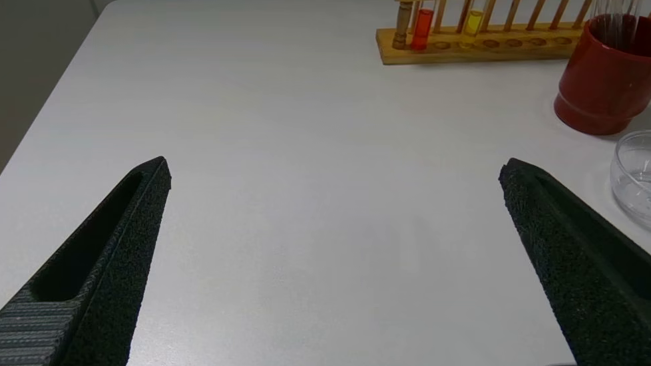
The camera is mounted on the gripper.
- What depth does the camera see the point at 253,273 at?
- Approximately 326 mm
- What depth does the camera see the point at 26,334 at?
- Approximately 67 mm
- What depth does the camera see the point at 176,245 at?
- Approximately 341 mm
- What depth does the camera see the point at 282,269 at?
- Approximately 329 mm
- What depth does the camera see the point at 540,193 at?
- Approximately 109 mm
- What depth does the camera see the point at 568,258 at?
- Approximately 97 mm
